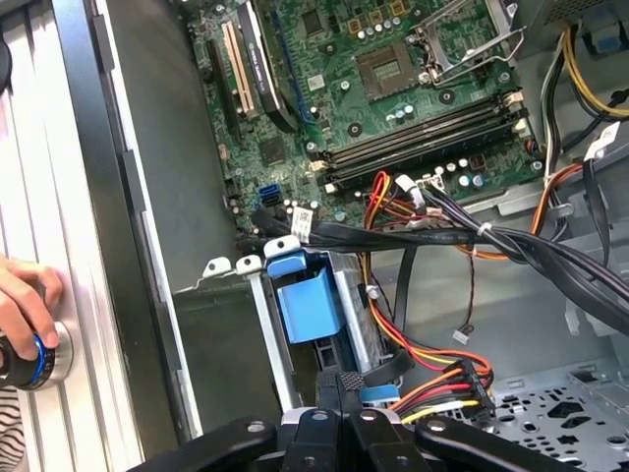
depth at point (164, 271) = 7.2 inches
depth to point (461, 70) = 11.7 inches
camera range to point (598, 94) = 11.3 inches
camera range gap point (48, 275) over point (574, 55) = 5.2 inches
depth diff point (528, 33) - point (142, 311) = 3.6 inches
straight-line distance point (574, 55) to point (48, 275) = 19.6 inches
